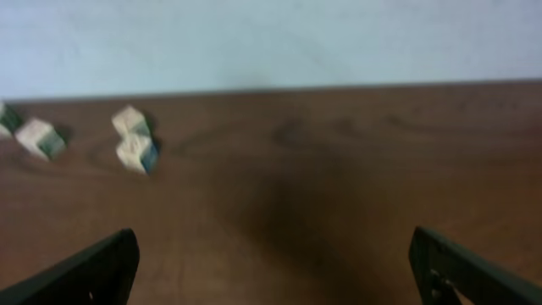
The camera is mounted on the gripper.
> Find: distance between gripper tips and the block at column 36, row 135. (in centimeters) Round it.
37
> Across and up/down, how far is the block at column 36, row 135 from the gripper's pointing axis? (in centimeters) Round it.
left 28; down 5
